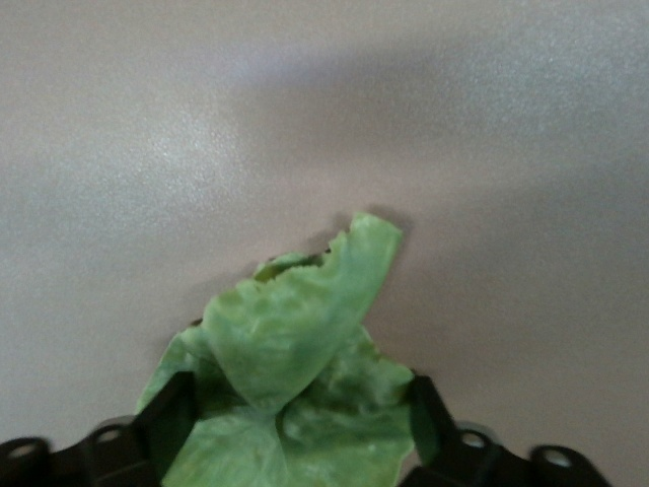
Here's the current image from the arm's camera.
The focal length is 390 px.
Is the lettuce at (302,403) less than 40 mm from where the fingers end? Yes
